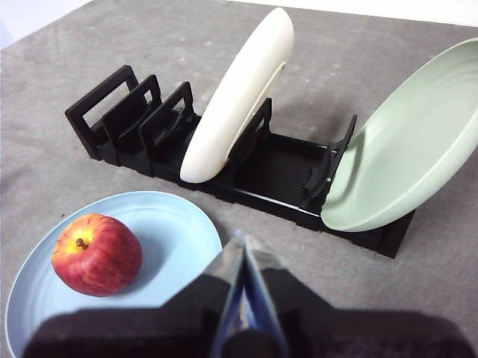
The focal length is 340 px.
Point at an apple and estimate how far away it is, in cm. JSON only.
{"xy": [97, 259], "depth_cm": 28.1}
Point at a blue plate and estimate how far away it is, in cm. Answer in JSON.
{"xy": [178, 238], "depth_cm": 35.8}
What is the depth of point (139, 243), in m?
0.332
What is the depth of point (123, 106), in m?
0.424
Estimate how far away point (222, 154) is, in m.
0.305
